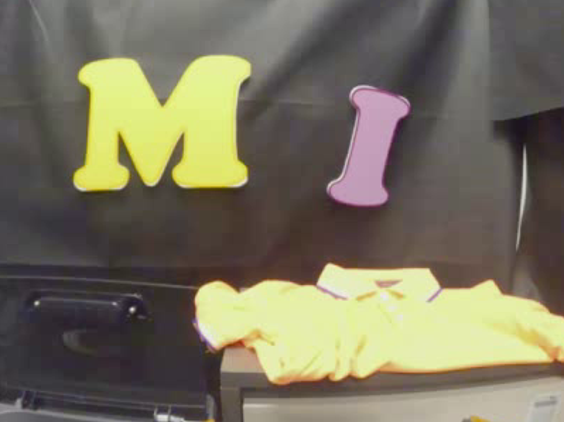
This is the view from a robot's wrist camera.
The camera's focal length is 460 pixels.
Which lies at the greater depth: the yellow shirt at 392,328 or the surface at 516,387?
The yellow shirt at 392,328

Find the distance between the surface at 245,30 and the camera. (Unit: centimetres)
~88.7 centimetres

